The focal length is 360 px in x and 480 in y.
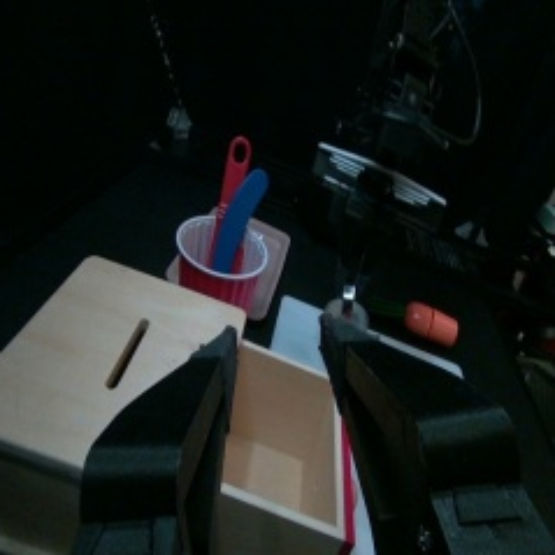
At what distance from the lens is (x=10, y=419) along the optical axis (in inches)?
7.94

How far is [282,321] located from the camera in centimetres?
48.8

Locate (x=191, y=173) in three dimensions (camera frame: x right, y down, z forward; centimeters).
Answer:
(-17.3, -15.8, 72.8)

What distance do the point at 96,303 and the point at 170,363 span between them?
0.07 metres

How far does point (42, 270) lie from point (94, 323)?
0.23 m

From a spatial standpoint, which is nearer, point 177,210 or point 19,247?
point 19,247

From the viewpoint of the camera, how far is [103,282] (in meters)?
0.30

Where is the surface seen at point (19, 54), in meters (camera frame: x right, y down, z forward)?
(-0.303, -0.197, 0.417)

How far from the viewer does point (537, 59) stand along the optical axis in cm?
74.3

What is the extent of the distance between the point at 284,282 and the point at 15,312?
34.4 centimetres

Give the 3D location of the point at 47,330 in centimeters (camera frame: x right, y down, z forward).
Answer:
(-16.1, 2.8, 25.0)

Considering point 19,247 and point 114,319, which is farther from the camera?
point 19,247

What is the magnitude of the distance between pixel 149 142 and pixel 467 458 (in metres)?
0.78

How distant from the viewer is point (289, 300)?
0.52 metres

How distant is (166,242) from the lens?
21.40 inches

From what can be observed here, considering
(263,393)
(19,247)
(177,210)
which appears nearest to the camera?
(263,393)

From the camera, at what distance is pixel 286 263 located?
60.0 centimetres

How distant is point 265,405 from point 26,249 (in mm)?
353

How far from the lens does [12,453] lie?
0.20 m

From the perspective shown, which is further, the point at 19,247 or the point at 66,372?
the point at 19,247

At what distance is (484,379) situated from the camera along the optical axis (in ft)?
1.75

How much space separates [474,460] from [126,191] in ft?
2.10

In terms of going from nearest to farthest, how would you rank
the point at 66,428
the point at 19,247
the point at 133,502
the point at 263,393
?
the point at 133,502, the point at 66,428, the point at 263,393, the point at 19,247
